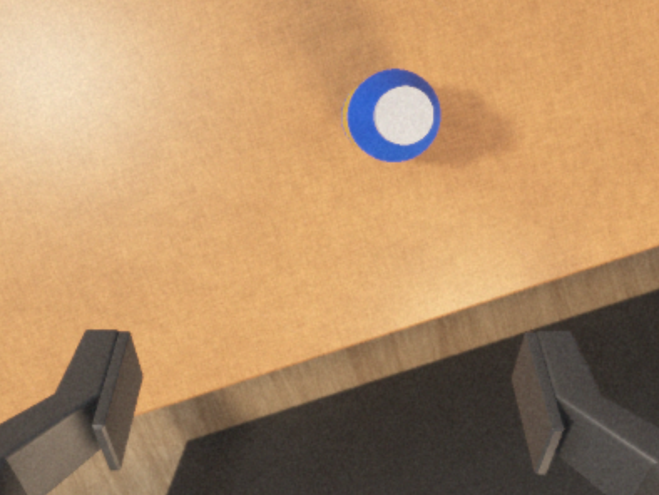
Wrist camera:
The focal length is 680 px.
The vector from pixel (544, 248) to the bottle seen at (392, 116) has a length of 21.7cm.
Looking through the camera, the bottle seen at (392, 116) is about 35.5cm away.
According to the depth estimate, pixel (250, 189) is 50.2cm from the camera.
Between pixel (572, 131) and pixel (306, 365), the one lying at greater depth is pixel (306, 365).
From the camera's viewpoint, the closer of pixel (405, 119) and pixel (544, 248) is pixel (405, 119).
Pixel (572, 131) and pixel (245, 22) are 24.9cm apart.
